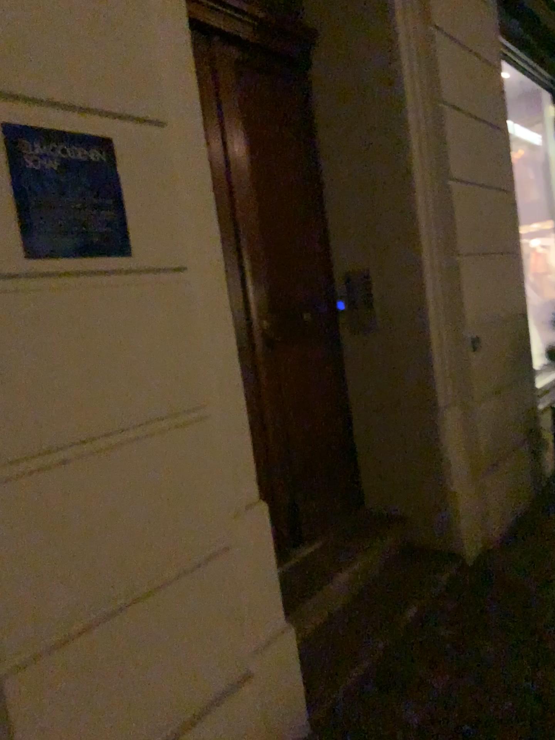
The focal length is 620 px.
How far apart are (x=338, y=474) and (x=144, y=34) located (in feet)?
7.72

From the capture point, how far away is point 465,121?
3.47m

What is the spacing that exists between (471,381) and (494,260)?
0.83 meters

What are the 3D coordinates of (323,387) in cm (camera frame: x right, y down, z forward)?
(25, 14, 329)

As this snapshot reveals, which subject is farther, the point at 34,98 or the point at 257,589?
the point at 257,589

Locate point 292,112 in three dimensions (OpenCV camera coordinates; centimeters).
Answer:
(8, -129, 322)

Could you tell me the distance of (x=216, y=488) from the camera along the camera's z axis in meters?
1.76

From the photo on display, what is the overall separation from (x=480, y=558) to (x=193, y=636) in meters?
1.95

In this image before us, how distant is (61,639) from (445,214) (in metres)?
2.70

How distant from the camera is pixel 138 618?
148 centimetres

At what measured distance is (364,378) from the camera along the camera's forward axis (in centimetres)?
328

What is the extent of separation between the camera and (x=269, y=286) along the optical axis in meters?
2.98

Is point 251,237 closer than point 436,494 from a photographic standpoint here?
Yes

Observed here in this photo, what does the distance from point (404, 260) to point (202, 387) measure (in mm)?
1676

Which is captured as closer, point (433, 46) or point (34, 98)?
point (34, 98)

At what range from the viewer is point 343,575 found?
273 cm

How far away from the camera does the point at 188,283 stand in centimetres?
172

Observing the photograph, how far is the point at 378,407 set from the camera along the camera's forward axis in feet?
10.7

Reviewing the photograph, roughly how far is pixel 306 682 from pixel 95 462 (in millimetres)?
1253

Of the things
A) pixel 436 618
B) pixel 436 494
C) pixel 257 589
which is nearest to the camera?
pixel 257 589

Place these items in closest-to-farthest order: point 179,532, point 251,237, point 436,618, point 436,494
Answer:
point 179,532 < point 436,618 < point 251,237 < point 436,494

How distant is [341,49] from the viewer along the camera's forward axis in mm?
3078

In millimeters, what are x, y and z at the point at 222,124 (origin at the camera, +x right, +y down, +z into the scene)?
(-238, -1054, 2748)
